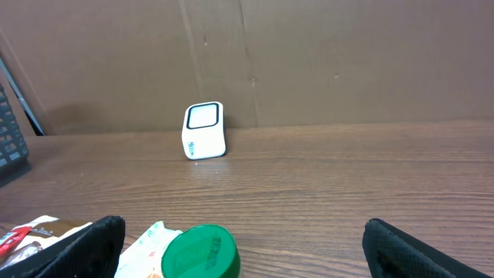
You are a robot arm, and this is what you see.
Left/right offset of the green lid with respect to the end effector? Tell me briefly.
Close to 3.7 centimetres to the left.

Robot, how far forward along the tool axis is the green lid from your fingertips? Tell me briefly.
The green lid: 8.1 centimetres.

